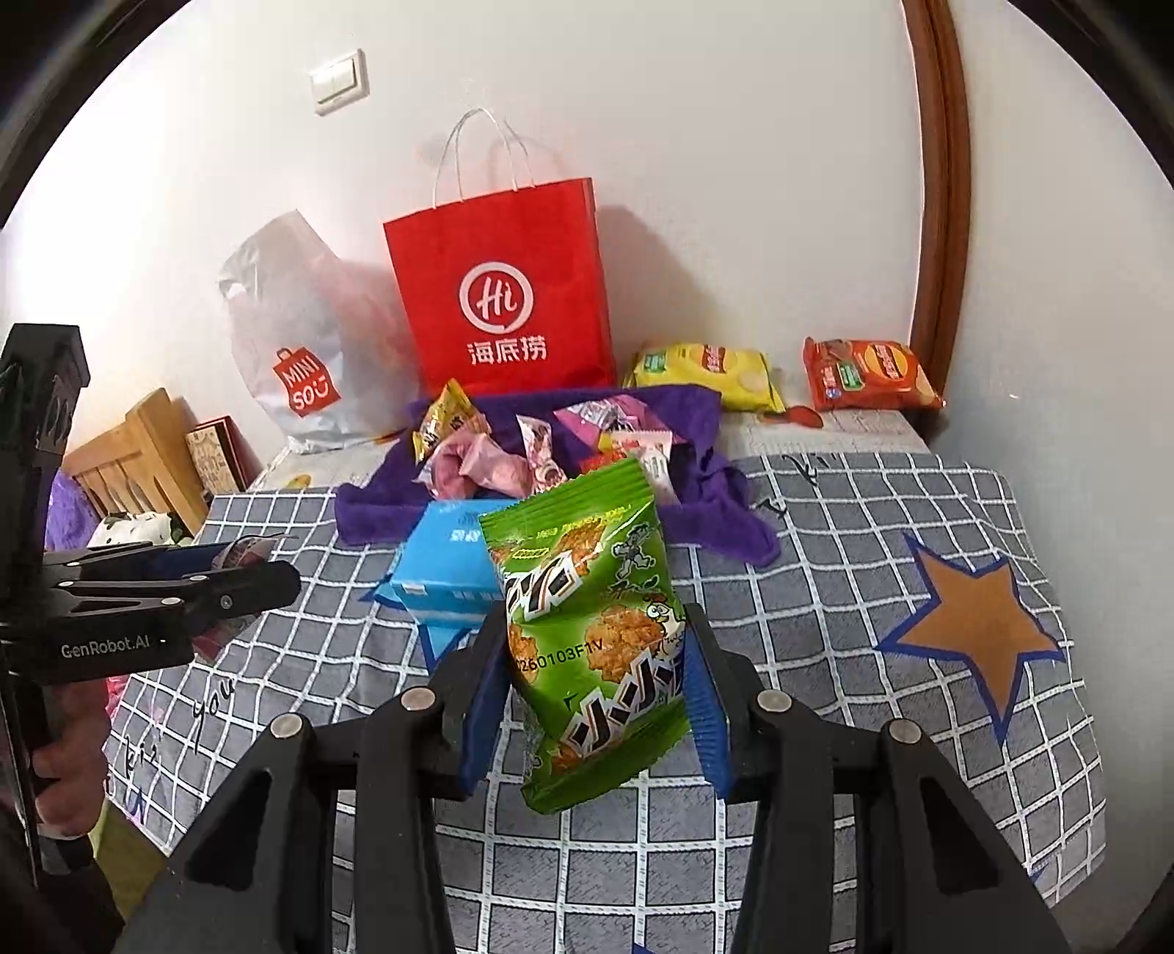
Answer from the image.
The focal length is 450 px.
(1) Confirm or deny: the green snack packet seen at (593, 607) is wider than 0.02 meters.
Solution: yes
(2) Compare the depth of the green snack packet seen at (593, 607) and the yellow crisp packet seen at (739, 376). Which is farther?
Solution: the yellow crisp packet
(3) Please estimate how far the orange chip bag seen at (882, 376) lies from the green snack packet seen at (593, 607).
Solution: 0.572 meters
